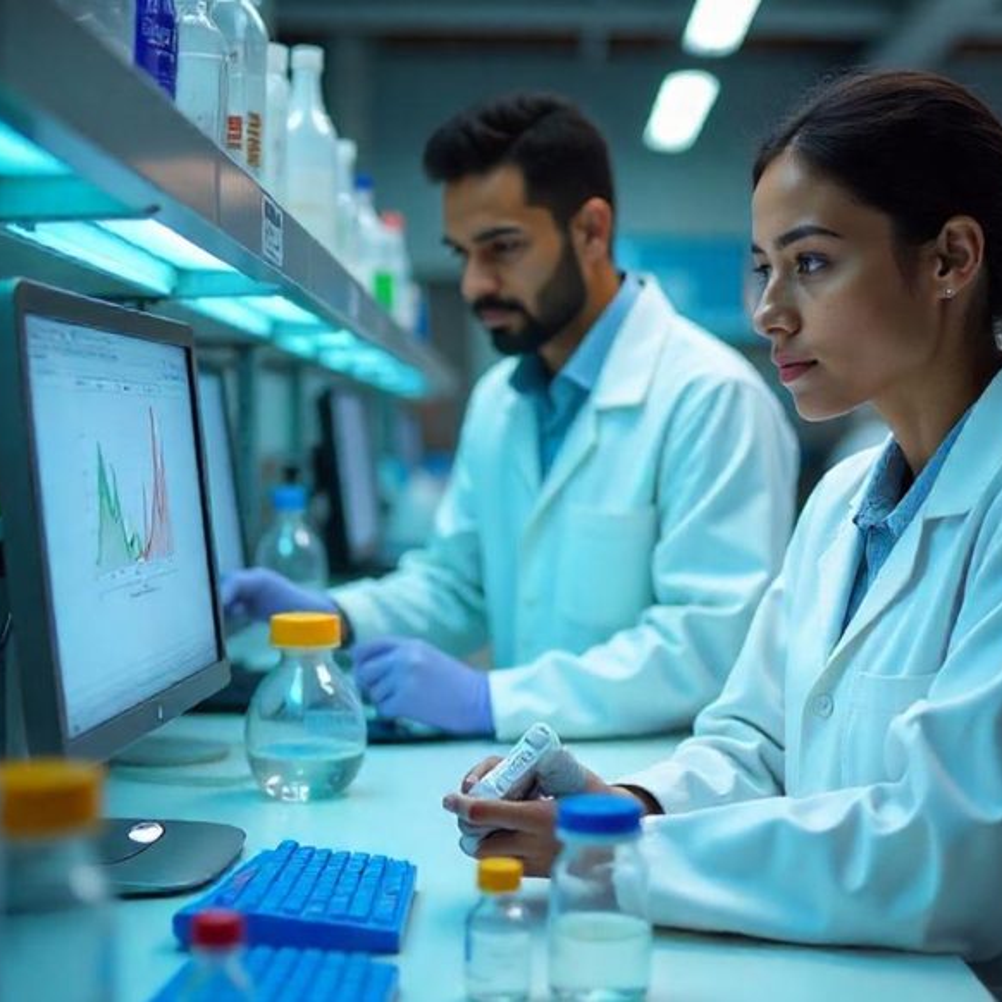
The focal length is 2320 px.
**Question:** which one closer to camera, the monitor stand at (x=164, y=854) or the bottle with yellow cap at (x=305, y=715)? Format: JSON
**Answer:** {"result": "monitor stand"}

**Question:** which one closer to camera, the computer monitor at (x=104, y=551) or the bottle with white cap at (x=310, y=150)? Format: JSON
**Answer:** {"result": "computer monitor"}

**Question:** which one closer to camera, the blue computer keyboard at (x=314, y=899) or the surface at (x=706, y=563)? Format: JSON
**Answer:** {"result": "blue computer keyboard at (x=314, y=899)"}

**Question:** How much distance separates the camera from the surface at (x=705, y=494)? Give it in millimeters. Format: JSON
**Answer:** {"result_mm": 2267}

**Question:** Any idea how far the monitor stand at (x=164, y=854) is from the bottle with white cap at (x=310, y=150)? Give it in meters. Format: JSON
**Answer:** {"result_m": 0.977}

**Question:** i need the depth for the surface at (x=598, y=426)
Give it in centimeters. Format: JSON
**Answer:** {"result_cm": 237.2}

